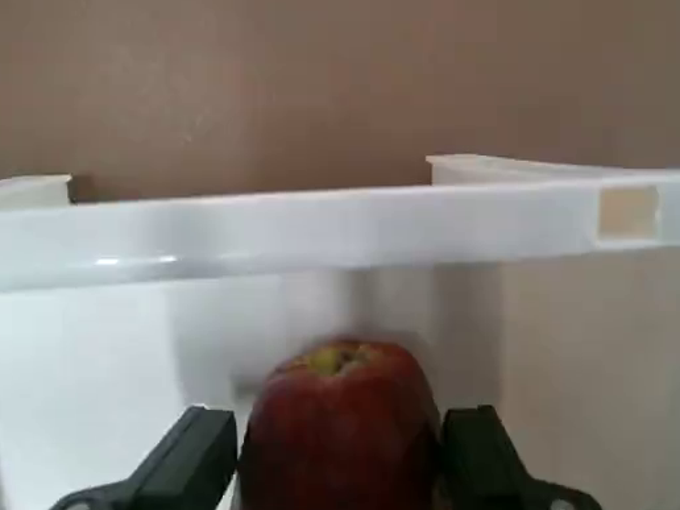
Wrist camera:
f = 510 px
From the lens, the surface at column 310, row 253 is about 73 mm away.
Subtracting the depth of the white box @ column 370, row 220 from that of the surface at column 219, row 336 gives 115 mm.
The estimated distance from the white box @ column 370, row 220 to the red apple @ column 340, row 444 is 66 mm.
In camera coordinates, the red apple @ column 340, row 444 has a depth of 118 mm.
